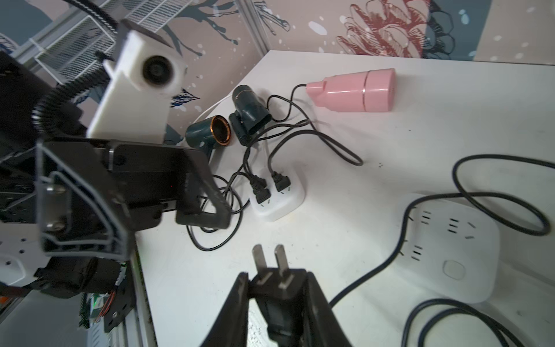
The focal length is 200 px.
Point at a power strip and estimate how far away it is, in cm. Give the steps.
Position in the image: (450, 249)
Endpoints: (436, 292), (468, 207)
Size in the image = √((468 − 436)² + (292 − 207)²) = 91 px
Actual size ≈ 9.7 cm
Depth = focal length × actual size / size in the image = 200 × 9.7 / 91 = 21.3 cm
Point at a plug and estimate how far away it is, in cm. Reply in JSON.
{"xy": [273, 303], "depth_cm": 7.9}
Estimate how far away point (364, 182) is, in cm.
31.8
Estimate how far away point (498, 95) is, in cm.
29.4
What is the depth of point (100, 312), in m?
0.407
